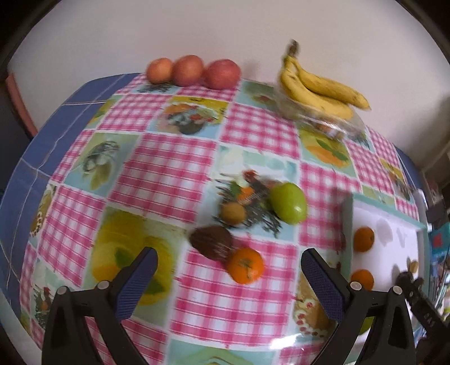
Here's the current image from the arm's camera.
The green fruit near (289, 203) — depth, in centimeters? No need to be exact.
~18 cm
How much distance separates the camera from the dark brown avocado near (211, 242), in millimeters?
~157 mm
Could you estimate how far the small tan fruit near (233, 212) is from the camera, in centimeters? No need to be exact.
~18 cm
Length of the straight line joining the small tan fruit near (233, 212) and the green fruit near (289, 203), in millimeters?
~61 mm
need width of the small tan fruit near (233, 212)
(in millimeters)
~26 mm
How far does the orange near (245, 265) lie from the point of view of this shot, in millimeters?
~145 mm
